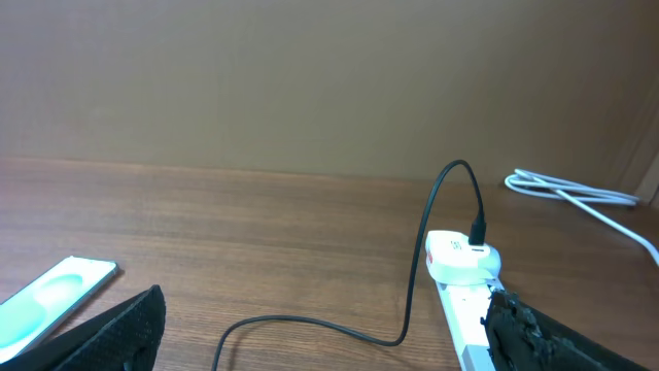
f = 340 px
Advance the TCP 12 cm along its approach direction: would it remain short of the phone? Return a boolean.
true
Which way is the phone from the fingertips, left or right, and how far?
To line the gripper up with the phone, it needs to move 27.2 cm left.
